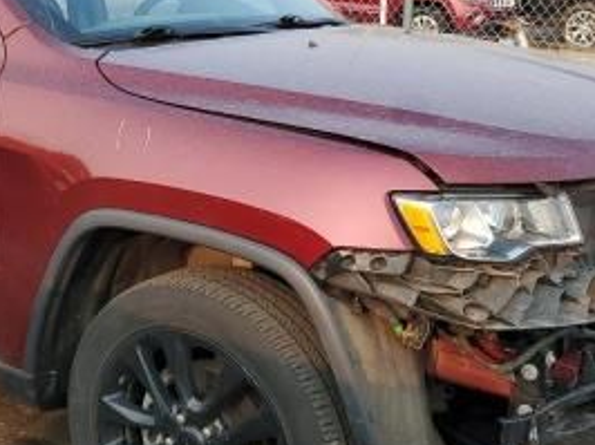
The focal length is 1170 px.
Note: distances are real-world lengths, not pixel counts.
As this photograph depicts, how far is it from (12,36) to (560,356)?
1600mm

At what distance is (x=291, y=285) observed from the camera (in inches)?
104

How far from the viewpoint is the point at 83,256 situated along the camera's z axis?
9.93ft

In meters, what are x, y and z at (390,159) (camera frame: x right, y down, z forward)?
(0.19, -0.13, 2.54)

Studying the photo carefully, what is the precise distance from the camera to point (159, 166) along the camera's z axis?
109 inches

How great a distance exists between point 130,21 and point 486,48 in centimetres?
112

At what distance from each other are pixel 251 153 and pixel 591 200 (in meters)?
0.81

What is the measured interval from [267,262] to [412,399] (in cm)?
43

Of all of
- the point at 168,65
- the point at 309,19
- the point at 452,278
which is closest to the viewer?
the point at 452,278

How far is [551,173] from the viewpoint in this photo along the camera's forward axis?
2622mm

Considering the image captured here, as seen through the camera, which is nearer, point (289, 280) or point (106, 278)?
point (289, 280)

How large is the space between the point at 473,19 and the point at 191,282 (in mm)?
11105

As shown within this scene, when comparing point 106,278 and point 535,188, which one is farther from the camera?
point 106,278

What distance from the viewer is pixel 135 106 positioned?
2.85 metres

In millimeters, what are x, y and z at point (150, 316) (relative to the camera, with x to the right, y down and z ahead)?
(-356, 229, 2837)

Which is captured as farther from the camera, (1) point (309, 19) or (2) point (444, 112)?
(1) point (309, 19)

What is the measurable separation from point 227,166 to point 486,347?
69cm

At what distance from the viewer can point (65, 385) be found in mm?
3231

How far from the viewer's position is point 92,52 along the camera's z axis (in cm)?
305

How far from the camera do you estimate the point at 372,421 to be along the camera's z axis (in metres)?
2.62

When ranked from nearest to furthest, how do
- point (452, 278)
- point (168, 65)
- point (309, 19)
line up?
point (452, 278) → point (168, 65) → point (309, 19)

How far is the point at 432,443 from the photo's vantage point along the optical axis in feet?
8.72

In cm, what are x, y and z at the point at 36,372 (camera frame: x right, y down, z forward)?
(-71, 41, 314)
